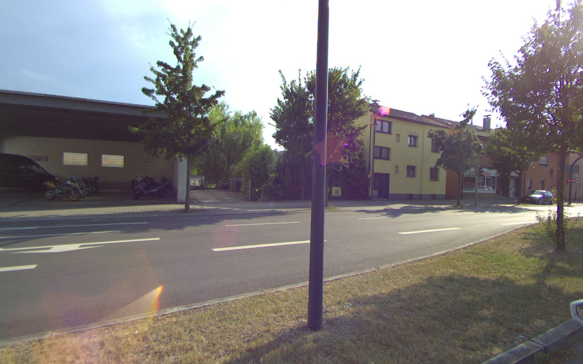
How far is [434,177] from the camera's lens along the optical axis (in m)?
30.3

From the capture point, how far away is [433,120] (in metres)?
31.2

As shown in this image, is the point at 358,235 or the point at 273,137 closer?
the point at 358,235

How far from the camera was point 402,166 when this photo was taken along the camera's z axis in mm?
27579

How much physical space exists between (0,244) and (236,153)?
72.8 feet

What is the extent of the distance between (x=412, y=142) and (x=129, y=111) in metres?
23.8

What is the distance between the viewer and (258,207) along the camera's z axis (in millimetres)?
16222

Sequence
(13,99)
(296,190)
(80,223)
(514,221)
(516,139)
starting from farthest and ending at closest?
(296,190)
(13,99)
(514,221)
(80,223)
(516,139)

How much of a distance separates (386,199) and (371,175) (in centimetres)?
239

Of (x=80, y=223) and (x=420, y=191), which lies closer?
(x=80, y=223)

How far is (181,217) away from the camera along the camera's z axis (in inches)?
458

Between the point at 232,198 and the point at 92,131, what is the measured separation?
14.9 meters

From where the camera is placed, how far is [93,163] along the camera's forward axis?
3161cm

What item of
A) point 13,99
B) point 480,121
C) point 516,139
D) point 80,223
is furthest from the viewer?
point 480,121

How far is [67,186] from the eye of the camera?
16510 millimetres

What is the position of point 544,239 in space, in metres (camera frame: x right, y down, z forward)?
(5.89, 1.28, 6.96)

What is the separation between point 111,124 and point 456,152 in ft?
86.8

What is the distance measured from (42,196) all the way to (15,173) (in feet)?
22.9

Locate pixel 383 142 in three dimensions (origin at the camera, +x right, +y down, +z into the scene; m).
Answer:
(8.05, -3.27, 26.20)

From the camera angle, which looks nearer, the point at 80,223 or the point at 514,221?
the point at 80,223

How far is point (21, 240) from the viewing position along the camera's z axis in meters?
6.96

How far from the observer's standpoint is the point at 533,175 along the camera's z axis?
133 ft

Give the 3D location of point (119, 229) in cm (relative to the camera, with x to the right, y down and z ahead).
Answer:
(-497, 132, 870)
